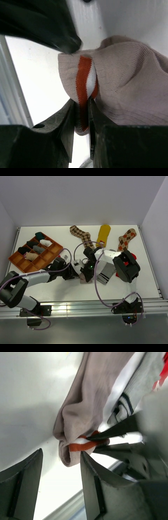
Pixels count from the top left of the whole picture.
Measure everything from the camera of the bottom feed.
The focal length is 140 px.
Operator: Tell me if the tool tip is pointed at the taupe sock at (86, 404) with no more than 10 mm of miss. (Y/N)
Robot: N.
